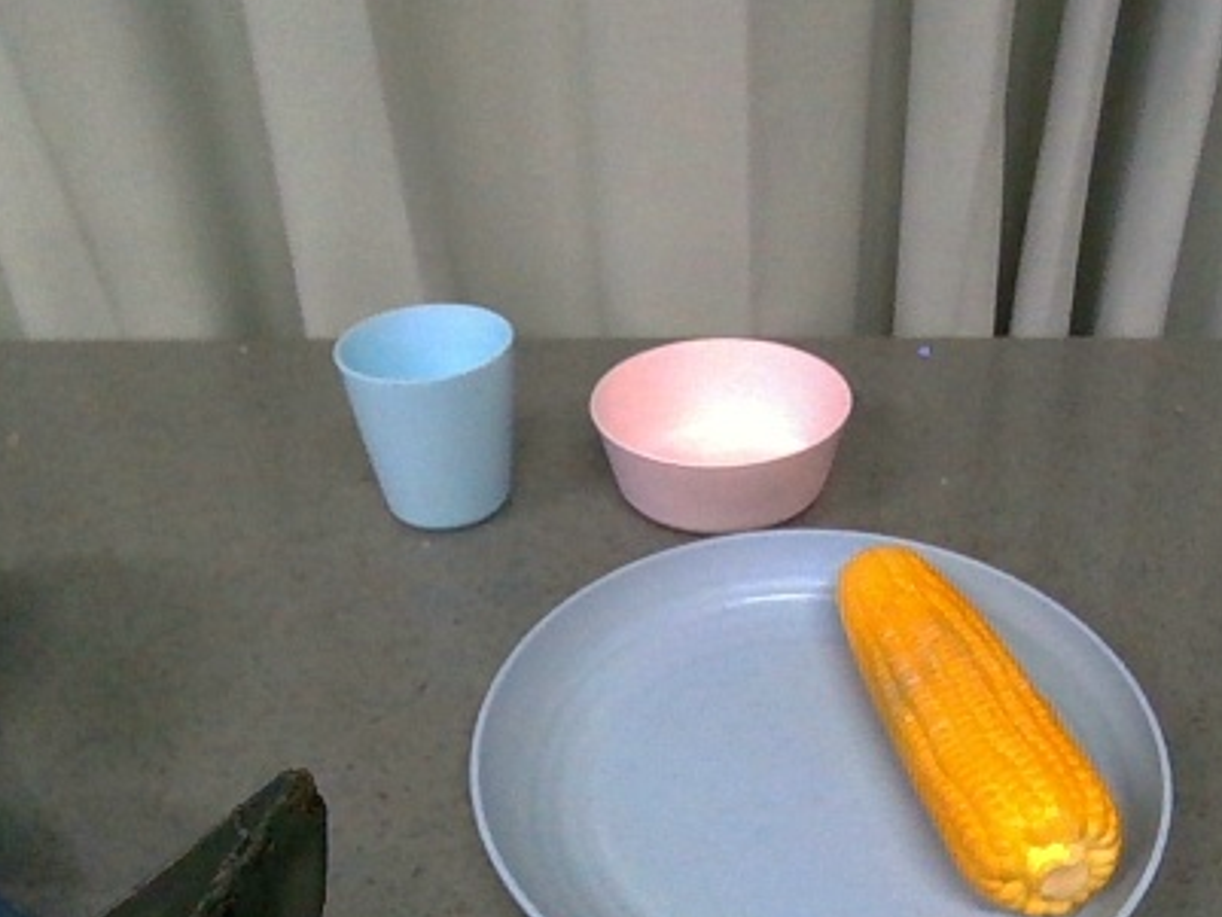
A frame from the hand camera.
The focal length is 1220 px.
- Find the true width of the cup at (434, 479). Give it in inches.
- 2.6 inches, roughly.
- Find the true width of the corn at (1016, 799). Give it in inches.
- 1.9 inches, roughly.
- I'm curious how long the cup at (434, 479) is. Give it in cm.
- That's around 10.3 centimetres.
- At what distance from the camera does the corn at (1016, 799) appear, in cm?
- Close to 34.7 centimetres.
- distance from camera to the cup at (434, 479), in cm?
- Somewhere near 52.9 centimetres.
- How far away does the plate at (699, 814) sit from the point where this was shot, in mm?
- 398 millimetres from the camera.
